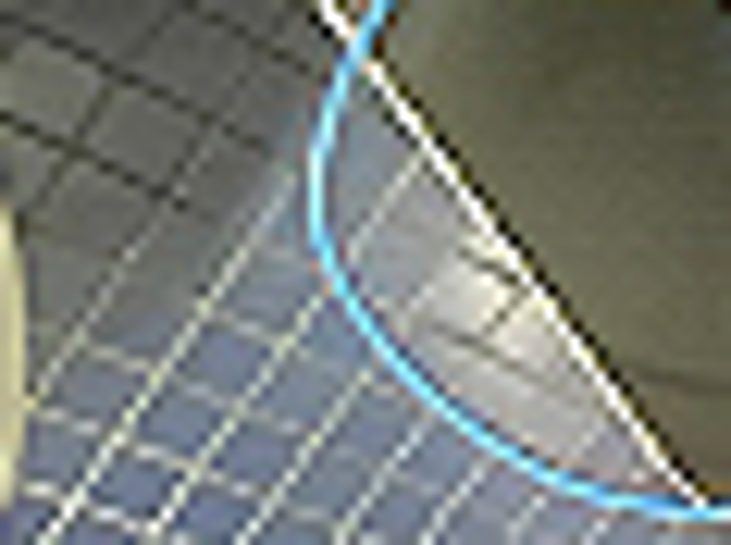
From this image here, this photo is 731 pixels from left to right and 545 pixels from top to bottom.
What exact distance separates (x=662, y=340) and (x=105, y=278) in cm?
43.4

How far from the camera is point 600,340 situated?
32.7 centimetres

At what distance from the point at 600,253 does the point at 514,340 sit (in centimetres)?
41.2

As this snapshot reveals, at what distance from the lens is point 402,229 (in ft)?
2.250

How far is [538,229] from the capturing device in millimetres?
312

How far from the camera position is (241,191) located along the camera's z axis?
67.1cm

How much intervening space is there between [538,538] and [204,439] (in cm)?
24.0

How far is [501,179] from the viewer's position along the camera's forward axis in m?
0.305

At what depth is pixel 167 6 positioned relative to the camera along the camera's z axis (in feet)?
2.040

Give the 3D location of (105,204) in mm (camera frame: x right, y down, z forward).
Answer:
(-141, -40, 673)

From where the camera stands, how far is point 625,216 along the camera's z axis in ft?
1.022

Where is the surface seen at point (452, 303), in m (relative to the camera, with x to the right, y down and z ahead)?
(0.056, 0.019, 0.710)

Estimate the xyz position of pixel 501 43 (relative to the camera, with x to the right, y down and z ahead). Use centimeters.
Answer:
(3.6, -6.1, 29.1)

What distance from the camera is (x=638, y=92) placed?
0.972ft

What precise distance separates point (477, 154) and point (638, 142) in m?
0.045

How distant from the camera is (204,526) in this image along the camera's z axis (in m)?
0.776

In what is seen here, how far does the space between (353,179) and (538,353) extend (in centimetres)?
17.2
